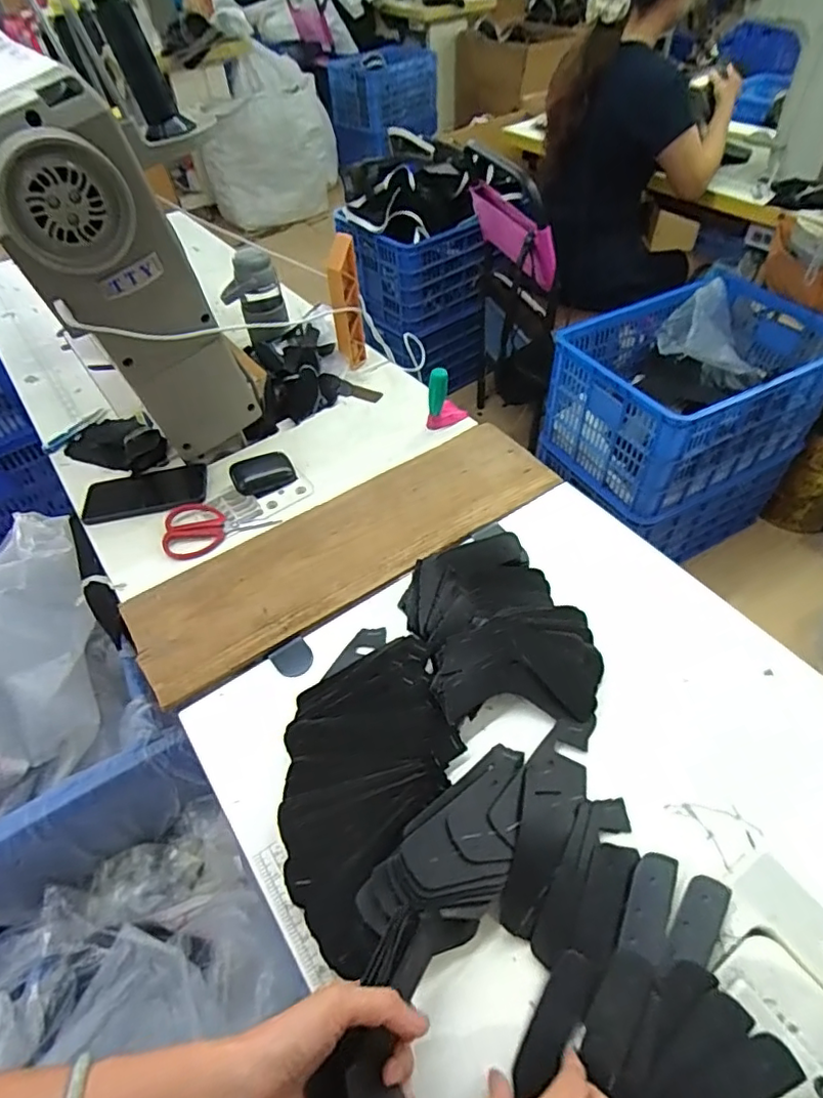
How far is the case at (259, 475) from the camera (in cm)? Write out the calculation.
Edges: (233, 486), (291, 461)
Actual size ~ 8.8 cm
Size in the image = sqrt((291 - 233)**2 + (486 - 461)**2) = 63 px
Focal length ~ 580 px
Depth = focal length * actual size / size in the image = 580 * 8.8 / 63 = 81.0 cm
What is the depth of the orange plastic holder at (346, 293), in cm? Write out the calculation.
Edges: (337, 233), (355, 370)
Actual size ~ 22.2 cm
Size in the image = sqrt((355 - 337)**2 + (370 - 233)**2) = 138 px
Depth = focal length * actual size / size in the image = 580 * 22.2 / 138 = 93.3 cm
